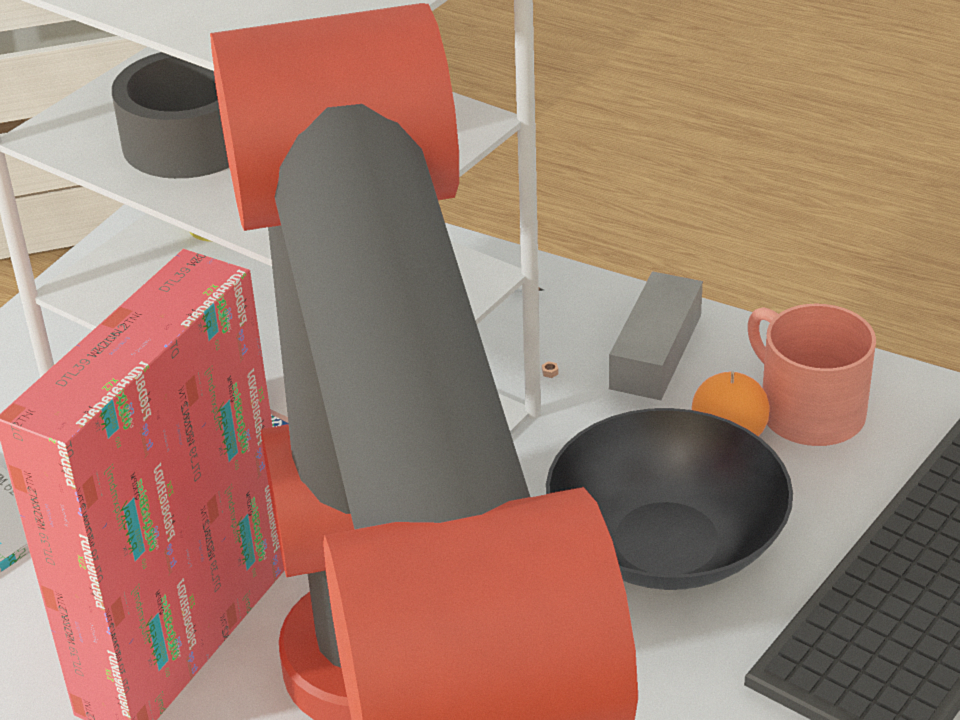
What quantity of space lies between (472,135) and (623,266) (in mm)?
1431

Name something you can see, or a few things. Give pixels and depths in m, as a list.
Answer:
- bowl [678, 493]: 1.429 m
- mug [811, 391]: 1.440 m

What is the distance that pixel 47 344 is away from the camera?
4.770 feet

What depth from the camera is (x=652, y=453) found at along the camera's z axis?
4.712ft

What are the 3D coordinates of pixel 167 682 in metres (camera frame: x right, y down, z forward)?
(-0.215, 0.222, 1.279)

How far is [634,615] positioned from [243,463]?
30.3cm

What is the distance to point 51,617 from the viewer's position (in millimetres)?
1221

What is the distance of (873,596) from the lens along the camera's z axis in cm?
132.4

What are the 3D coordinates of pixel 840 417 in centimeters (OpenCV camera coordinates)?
(28.3, 4.5, 145.8)

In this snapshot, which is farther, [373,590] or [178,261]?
[178,261]

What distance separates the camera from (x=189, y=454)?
4.001 ft

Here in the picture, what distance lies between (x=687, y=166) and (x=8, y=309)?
150.8cm

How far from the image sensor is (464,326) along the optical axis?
79.6 cm

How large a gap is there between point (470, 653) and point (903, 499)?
0.79 meters

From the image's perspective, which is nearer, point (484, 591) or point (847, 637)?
point (484, 591)

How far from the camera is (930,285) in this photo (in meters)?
2.67

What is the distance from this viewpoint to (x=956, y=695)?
1.25 metres

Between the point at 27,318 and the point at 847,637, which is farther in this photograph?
the point at 27,318
